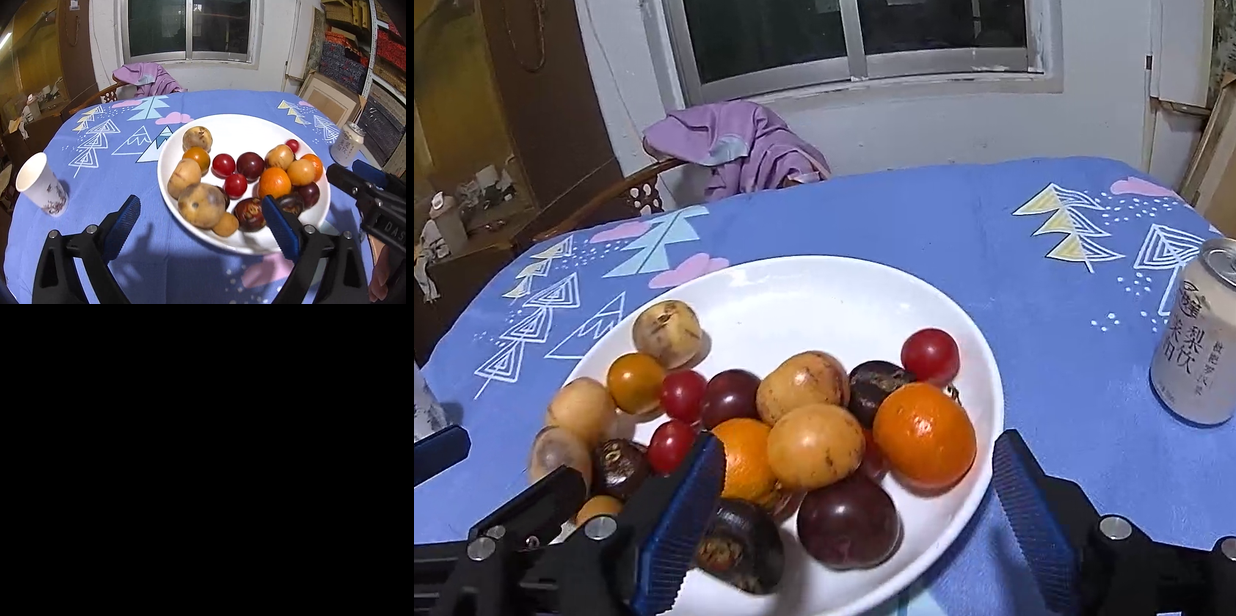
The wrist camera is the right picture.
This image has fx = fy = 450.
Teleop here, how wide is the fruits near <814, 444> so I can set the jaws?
38 millimetres
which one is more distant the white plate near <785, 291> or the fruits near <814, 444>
the white plate
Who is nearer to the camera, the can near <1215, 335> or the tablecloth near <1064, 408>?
the can
